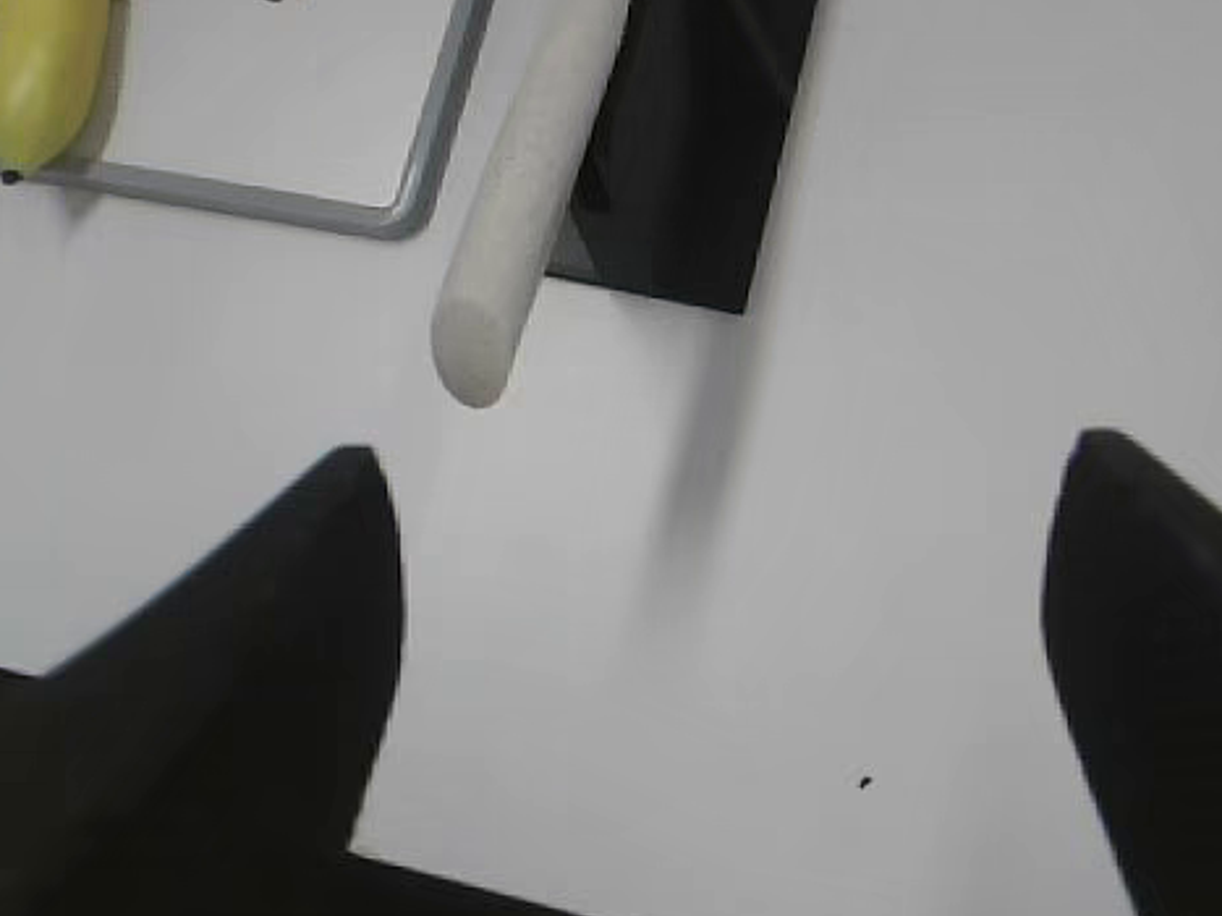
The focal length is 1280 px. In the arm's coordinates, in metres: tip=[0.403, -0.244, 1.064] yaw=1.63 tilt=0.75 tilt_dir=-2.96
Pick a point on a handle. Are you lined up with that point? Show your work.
Handle: at (501, 260)
Going straight down, the gripper lands at: (822, 650)
Gap right in the picture ≈ -0.062 m
Gap up in the picture ≈ 0.077 m
Picture right, in the arm's axes = (cos(yaw), sin(yaw)) = (cos(1.63), sin(1.63)) = (-0.059, 0.998)
Picture up, in the arm's axes = (-sin(yaw), cos(yaw)) = (-0.998, -0.059)
Move = gap right · picture right + gap up · picture up = -0.062 · (-0.059, 0.998) + 0.077 · (-0.998, -0.059) = (-0.073, -0.066) m
Goal = tip + move = (0.403, -0.244) + (-0.073, -0.066) = (0.330, -0.310) m
Length of the move = √((-0.073)² + (-0.066)²) = 0.098 m
Lined up (within 0.02 m)? 0.098 ≥ 0.02, so no
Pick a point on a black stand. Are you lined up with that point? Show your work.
Black stand: at (692, 126)
Going straight down, the gripper lands at: (822, 650)
Gap right in the picture ≈ -0.036 m
Gap up in the picture ≈ 0.161 m
Picture right, in the arm's axes = (cos(yaw), sin(yaw)) = (cos(1.63), sin(1.63)) = (-0.059, 0.998)
Picture up, in the arm's axes = (-sin(yaw), cos(yaw)) = (-0.998, -0.059)
Move = gap right · picture right + gap up · picture up = -0.036 · (-0.059, 0.998) + 0.161 · (-0.998, -0.059) = (-0.159, -0.045) m
Goal = tip + move = (0.403, -0.244) + (-0.159, -0.045) = (0.244, -0.289) m
Length of the move = √((-0.159)² + (-0.045)²) = 0.165 m
Lined up (within 0.02 m)? 0.165 ≥ 0.02, so no
